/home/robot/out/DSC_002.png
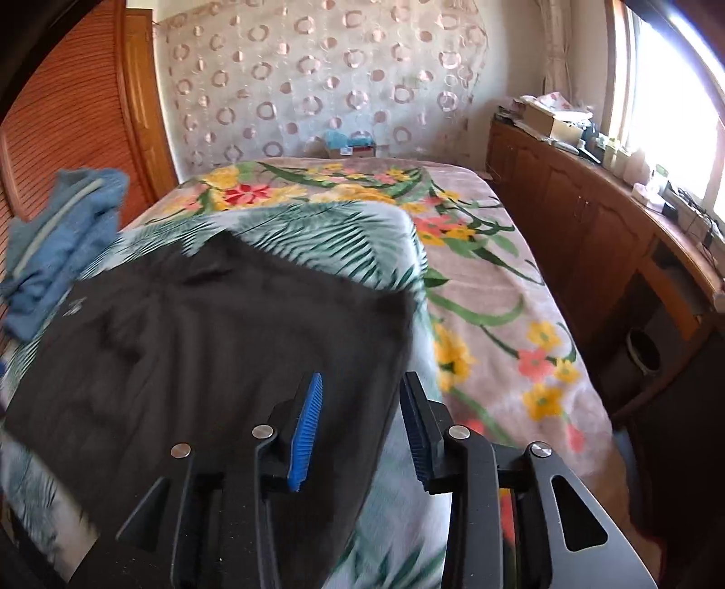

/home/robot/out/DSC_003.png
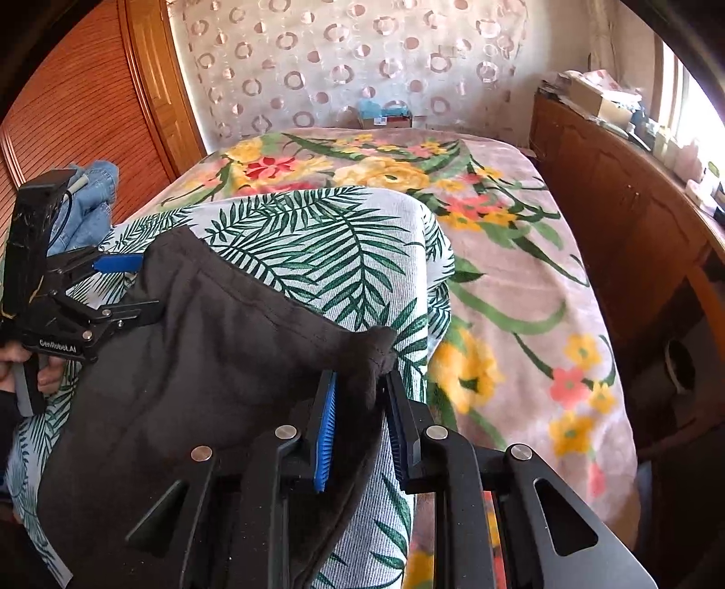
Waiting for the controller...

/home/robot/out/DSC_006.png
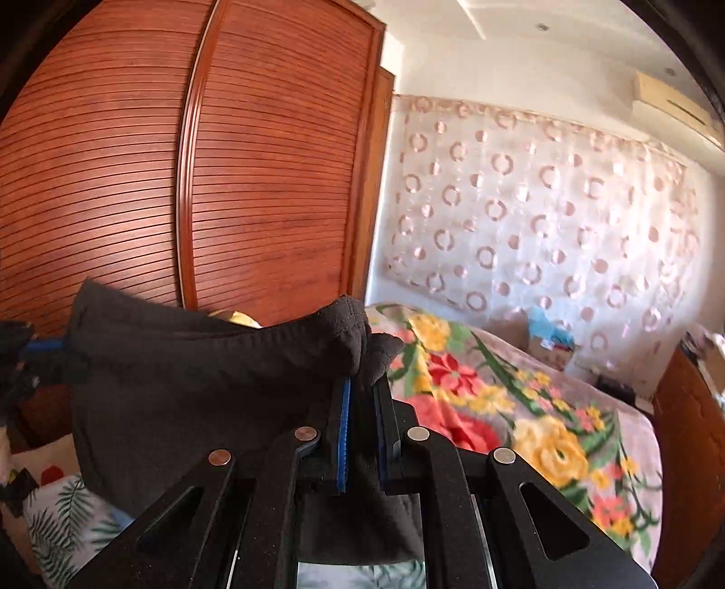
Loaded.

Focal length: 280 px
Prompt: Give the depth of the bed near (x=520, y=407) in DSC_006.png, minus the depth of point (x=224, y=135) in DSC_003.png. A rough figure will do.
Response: -1.0 m.

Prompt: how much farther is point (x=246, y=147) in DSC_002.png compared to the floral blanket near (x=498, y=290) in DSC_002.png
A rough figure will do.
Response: 1.1 m.

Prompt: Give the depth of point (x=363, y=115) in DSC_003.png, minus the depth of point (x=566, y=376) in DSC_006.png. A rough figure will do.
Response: 0.5 m.

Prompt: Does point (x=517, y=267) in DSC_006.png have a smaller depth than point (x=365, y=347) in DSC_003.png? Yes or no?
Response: No.

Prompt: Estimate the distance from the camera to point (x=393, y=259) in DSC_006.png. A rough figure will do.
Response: 2.2 m.

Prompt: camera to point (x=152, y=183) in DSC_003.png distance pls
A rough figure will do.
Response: 0.9 m.

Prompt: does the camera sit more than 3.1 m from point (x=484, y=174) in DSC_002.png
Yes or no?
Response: No.

